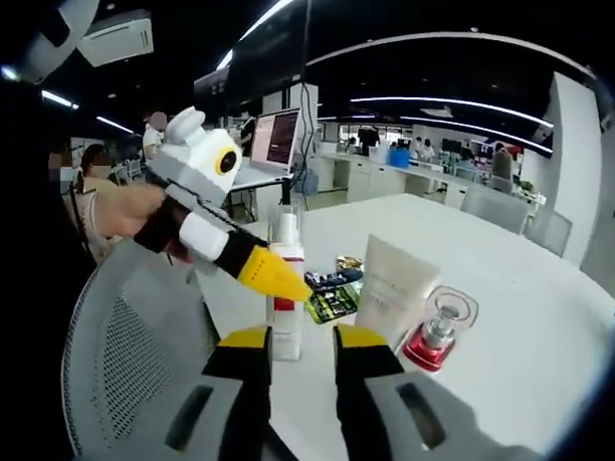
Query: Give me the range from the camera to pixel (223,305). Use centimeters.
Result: 31.9 centimeters.
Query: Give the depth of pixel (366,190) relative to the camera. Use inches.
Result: I'd say 116.1 inches.
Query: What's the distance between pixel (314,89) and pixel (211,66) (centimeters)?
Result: Best guess: 246.4 centimeters.
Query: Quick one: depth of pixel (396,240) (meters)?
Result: I'd estimate 0.567 meters.
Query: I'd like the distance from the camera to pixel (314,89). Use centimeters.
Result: The camera is 421.7 centimeters from pixel (314,89).
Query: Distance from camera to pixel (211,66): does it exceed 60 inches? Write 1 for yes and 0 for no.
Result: 1
